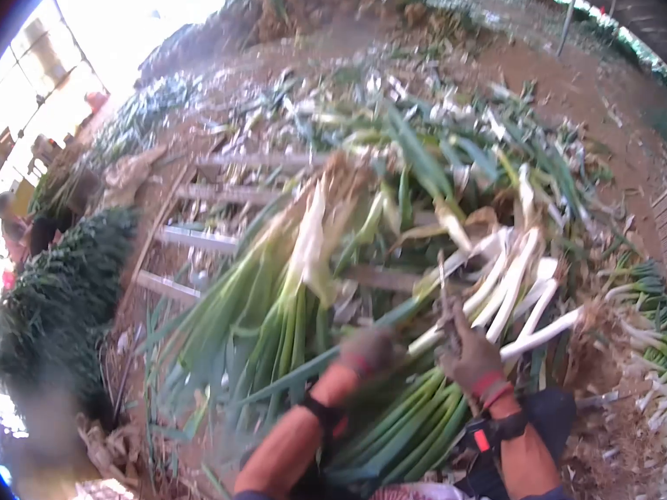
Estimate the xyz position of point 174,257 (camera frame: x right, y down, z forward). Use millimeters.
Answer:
(-806, 24, 1183)

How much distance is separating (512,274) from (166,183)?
5.871 ft

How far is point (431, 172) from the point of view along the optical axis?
66.7cm

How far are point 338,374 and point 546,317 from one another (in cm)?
73.2

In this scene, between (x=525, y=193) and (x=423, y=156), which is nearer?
(x=525, y=193)

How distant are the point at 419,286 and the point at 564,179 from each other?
1001mm

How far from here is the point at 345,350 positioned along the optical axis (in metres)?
0.438

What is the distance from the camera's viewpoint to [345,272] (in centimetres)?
81.6

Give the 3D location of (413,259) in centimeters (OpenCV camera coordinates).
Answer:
(24.8, 2.7, 80.9)

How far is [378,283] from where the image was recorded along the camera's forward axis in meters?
0.623

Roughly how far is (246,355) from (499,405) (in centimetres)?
50.5

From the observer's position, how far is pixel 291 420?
305mm

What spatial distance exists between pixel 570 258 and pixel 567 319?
553 millimetres

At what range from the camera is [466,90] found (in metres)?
1.272

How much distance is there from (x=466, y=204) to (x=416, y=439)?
60.4 centimetres

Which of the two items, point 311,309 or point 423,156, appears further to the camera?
point 423,156

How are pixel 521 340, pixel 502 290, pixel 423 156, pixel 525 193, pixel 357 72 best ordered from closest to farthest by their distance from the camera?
1. pixel 521 340
2. pixel 502 290
3. pixel 525 193
4. pixel 423 156
5. pixel 357 72

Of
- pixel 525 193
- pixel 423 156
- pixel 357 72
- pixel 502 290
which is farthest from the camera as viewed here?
pixel 357 72

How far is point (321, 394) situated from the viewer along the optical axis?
339 millimetres

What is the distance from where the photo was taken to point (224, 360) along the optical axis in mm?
541

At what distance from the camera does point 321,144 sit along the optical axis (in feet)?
3.684

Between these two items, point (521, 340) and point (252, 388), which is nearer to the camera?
point (521, 340)

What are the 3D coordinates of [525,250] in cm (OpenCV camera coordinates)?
(41.9, -0.7, 47.9)
